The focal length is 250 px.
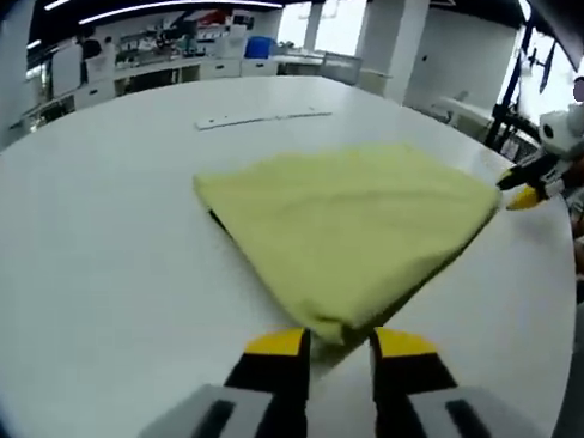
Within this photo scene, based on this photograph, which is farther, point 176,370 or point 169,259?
point 169,259

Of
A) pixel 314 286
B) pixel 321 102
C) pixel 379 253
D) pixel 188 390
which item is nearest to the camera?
pixel 188 390

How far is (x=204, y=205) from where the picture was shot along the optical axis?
23.6 centimetres

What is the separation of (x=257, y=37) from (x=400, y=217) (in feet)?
8.75

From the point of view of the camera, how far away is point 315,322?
139mm

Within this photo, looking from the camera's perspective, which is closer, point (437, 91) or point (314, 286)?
point (314, 286)

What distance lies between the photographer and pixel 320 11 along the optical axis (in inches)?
191.49

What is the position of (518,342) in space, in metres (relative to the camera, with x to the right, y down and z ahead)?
(0.179, 0.102, 0.124)

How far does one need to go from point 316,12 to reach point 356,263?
7.18 m

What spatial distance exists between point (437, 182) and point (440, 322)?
0.23 meters

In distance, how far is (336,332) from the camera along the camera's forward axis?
13.4 cm

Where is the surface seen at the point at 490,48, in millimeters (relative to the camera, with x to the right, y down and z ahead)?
(3354, -3215, 2720)

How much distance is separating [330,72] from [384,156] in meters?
2.60

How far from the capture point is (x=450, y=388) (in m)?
0.06

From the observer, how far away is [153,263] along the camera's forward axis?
176mm

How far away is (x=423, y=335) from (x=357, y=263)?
7.3 cm

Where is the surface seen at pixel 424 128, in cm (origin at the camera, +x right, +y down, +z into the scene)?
(34.6, -25.0, 58.5)

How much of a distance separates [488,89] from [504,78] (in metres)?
0.41

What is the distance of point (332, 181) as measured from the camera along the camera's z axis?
281 millimetres

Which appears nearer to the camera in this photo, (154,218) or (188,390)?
(188,390)

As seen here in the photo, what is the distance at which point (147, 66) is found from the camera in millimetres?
1832

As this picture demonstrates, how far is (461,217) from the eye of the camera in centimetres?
25.1

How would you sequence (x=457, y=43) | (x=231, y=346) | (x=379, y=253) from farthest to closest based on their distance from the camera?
1. (x=457, y=43)
2. (x=379, y=253)
3. (x=231, y=346)
